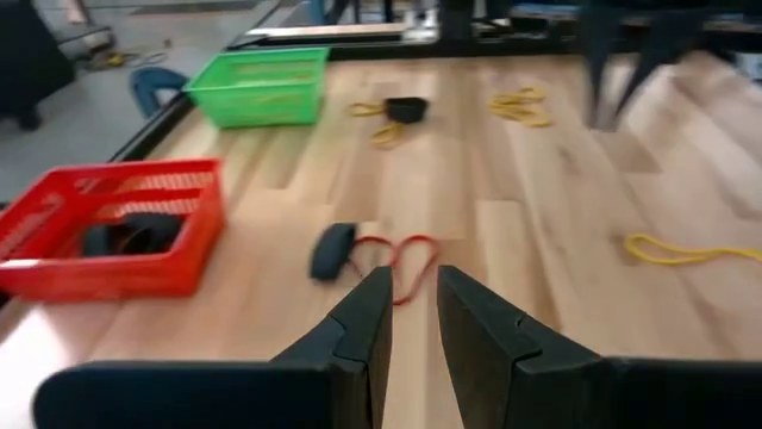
1. In this image, should the gripper shift left or right to widen the gap between itself and the green basket @ (255, 88)?
right
2. Moving the red basket @ (83, 196) toward the green basket @ (255, 88): is that a move to the left or to the right in this view?
right
3. Should the green basket @ (255, 88) go down or up in the frame in order to reach the red basket @ (83, 196)?
down
